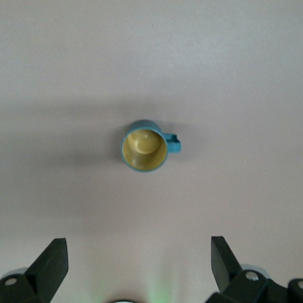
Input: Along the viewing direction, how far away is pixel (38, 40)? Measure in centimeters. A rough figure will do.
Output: Approx. 45 centimeters.
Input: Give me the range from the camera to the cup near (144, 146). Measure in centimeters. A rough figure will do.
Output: Approx. 50 centimeters.
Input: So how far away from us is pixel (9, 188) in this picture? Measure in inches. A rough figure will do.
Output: Approx. 21 inches.
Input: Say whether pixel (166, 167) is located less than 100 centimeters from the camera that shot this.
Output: Yes.
